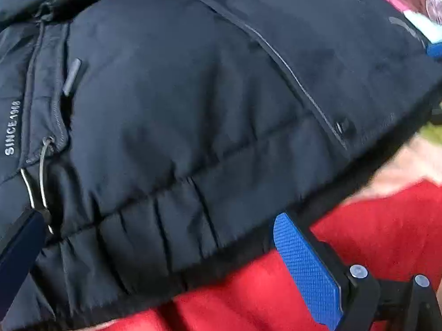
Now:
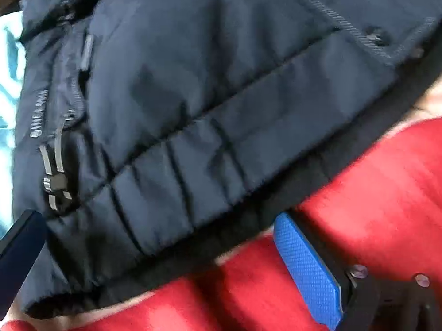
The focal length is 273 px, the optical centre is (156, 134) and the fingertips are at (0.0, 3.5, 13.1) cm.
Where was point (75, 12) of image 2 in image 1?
[53, 15]
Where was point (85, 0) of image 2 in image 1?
[68, 6]
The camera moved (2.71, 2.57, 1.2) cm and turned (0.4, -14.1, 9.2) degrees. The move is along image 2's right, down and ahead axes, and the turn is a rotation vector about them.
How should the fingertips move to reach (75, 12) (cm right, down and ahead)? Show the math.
Match in image 1: (53, 15)
Lens distortion: too large to triangulate
Estimated depth ≈ 29.4 cm
Right of the camera ≈ -9.8 cm
Down from the camera ≈ -14.7 cm
From the fingertips = (right, down, depth) − fingertips = (-9.8, -14.7, 29.4) − (0.0, 3.5, 13.1) = (-9.8, -18.2, 16.3) cm
Between the fingers? no
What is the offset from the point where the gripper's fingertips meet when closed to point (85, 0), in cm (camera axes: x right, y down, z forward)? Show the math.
Match in image 1: (68, 6)
Lens distortion: too large to triangulate
Estimated depth ≈ 28.5 cm
Right of the camera ≈ -8.3 cm
Down from the camera ≈ -15.8 cm
From the fingertips = (right, down, depth) − fingertips = (-8.3, -15.8, 28.5) − (0.0, 3.5, 13.1) = (-8.3, -19.3, 15.4) cm
Between the fingers? no
